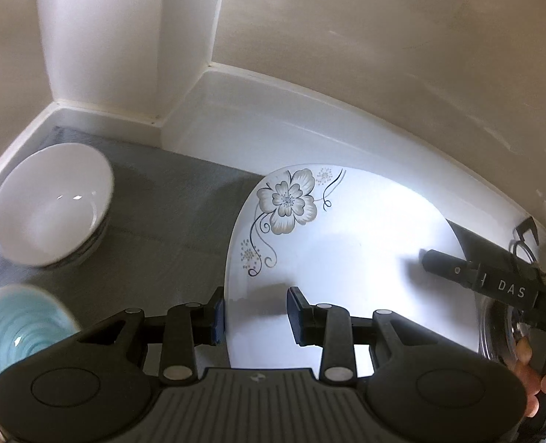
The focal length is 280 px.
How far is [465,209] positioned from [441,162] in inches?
4.11

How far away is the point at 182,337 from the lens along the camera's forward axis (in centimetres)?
7.5

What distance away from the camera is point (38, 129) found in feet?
0.682

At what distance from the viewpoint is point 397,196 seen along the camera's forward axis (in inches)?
8.38

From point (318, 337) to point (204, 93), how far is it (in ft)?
1.118

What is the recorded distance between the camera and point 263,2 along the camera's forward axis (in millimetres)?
255

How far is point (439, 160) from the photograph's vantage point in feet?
1.248

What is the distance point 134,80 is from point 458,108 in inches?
16.51

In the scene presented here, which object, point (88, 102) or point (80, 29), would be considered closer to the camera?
point (80, 29)

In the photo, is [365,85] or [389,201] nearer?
[389,201]

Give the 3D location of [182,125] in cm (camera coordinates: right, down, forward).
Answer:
(-10.6, -11.5, 30.0)

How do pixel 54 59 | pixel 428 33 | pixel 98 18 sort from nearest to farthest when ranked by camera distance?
pixel 98 18 → pixel 54 59 → pixel 428 33

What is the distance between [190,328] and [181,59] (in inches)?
10.56

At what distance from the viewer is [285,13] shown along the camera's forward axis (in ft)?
0.867

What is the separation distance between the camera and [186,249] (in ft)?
0.772

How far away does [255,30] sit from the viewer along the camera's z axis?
288 mm

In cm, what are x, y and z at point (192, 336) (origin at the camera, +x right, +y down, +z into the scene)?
(-2.4, 3.5, 7.7)

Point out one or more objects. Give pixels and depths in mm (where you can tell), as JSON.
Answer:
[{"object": "floral plate", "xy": [342, 246], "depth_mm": 196}, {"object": "white bowl", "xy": [52, 209], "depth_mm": 203}, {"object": "teal bowl", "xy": [17, 334]}, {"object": "counter", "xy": [268, 128], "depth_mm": 361}, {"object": "grey mat", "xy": [179, 202], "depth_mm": 257}]
